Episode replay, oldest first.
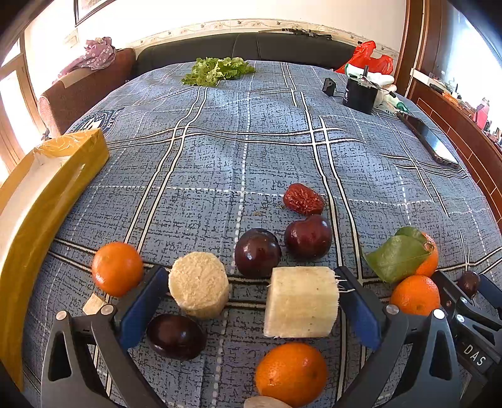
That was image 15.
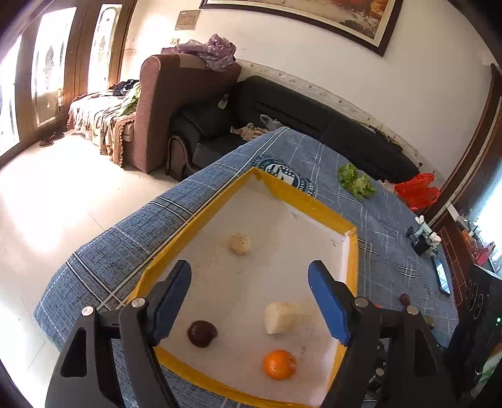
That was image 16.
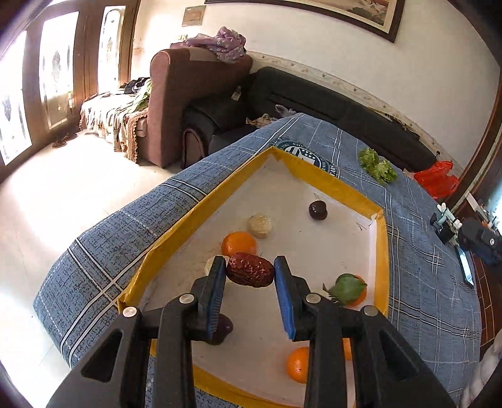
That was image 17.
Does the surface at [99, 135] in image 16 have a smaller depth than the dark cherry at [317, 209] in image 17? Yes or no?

No

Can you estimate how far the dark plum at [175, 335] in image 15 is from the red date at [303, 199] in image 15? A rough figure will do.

11 cm

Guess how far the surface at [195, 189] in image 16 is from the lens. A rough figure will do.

30 cm

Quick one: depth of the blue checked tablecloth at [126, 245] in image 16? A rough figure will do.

19 cm

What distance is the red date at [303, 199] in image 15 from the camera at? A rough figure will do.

13 cm

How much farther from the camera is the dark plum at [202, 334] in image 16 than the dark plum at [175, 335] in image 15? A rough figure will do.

8 cm

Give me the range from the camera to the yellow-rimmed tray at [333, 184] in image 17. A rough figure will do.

30 cm

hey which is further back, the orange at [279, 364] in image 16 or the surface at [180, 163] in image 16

The surface at [180, 163] in image 16

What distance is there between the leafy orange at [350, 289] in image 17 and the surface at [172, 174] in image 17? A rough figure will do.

142 cm

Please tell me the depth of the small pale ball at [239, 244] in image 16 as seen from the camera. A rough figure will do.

24 cm

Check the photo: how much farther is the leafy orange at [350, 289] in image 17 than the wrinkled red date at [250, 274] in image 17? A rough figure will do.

6 cm

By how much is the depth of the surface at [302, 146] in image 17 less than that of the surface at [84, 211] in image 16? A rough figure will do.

50 cm

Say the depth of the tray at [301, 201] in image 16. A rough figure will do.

34 cm

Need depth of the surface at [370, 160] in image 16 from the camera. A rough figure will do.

129 cm

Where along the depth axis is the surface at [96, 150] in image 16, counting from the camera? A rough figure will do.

133 cm

